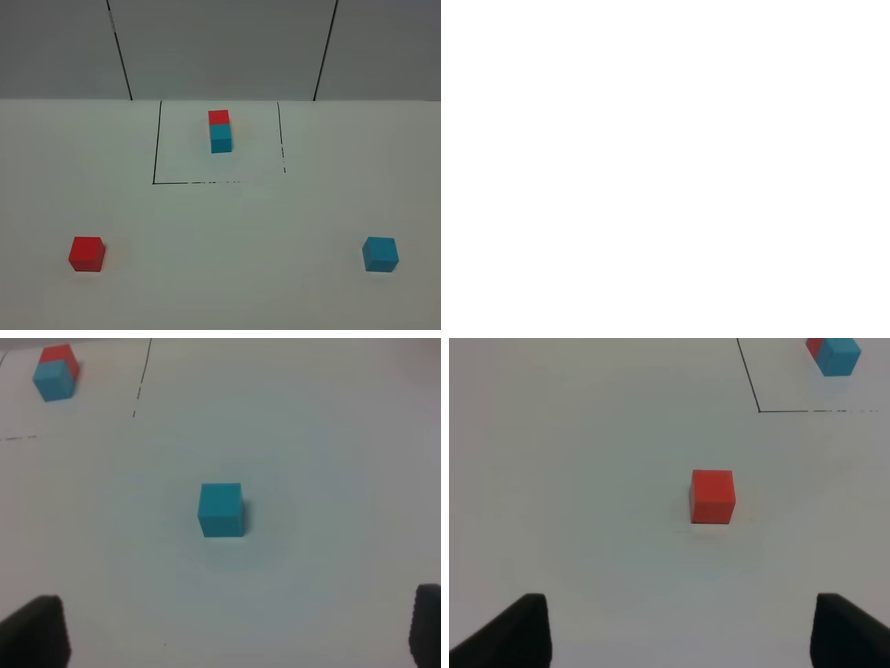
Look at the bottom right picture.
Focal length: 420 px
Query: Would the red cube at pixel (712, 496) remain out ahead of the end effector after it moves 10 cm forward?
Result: Yep.
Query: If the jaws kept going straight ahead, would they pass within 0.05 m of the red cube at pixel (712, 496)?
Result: Nope.
